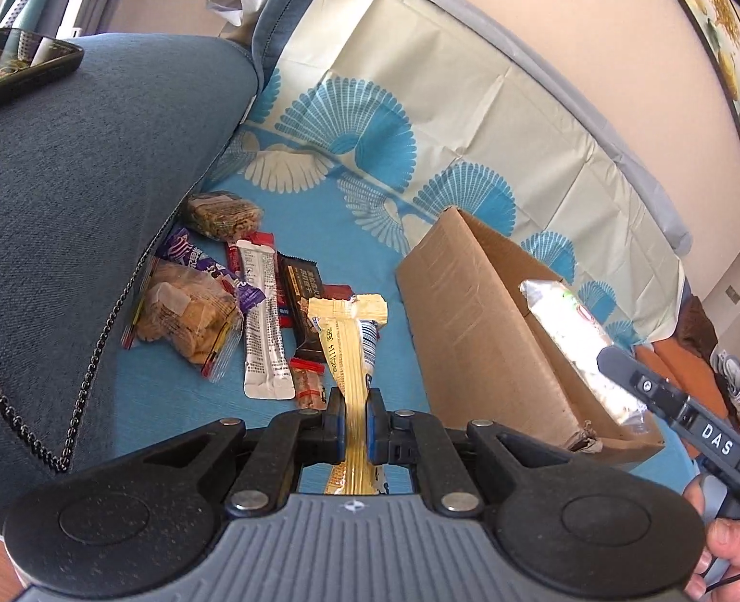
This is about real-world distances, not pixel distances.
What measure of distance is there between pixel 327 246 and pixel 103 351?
1.103 feet

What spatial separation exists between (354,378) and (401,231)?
527mm

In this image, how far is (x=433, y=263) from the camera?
0.440 m

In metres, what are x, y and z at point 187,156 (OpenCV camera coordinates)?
(-0.148, -0.120, 0.247)

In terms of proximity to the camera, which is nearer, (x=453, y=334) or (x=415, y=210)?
(x=453, y=334)

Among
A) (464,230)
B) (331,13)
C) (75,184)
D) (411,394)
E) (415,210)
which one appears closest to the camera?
(75,184)

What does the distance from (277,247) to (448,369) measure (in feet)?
0.771

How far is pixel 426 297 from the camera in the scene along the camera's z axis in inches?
16.98

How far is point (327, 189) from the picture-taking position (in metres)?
0.566

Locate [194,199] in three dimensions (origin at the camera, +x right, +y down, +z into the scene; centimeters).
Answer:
(-18.5, -10.9, 33.6)

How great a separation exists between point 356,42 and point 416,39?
12.0 centimetres

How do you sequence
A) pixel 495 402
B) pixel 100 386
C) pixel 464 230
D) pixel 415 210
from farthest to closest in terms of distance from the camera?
1. pixel 415 210
2. pixel 464 230
3. pixel 495 402
4. pixel 100 386

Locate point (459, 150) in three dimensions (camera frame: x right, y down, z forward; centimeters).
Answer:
(18.1, -30.2, 65.7)

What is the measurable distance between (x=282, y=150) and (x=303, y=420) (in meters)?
0.542

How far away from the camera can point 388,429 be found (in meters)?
0.105

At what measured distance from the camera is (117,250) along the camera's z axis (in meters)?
0.159

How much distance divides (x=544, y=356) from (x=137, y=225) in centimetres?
30.4

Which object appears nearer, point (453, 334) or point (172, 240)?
point (172, 240)

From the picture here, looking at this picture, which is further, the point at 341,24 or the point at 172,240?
the point at 341,24

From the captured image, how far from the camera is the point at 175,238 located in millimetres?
297

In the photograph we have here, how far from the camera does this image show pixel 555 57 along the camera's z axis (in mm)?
698

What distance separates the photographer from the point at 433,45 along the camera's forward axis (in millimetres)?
549

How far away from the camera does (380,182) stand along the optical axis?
2.089ft
